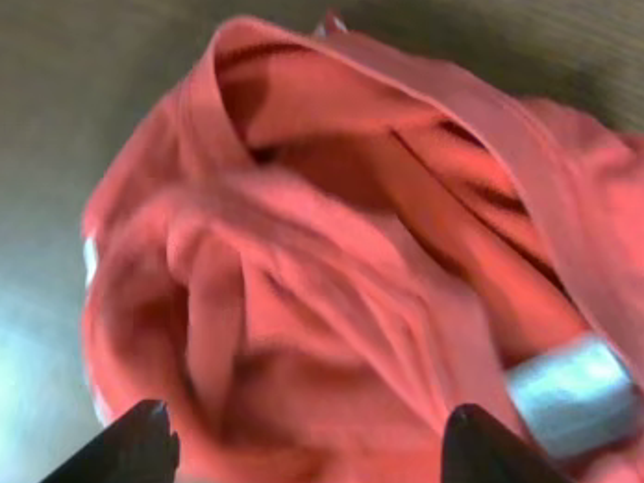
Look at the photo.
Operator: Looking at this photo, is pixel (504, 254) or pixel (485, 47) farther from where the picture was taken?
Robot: pixel (485, 47)
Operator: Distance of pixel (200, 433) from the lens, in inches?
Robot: 7.6 in
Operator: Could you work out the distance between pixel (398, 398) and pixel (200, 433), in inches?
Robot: 2.5 in
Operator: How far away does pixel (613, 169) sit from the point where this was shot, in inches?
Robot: 7.7 in
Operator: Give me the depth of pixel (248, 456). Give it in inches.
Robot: 7.7 in
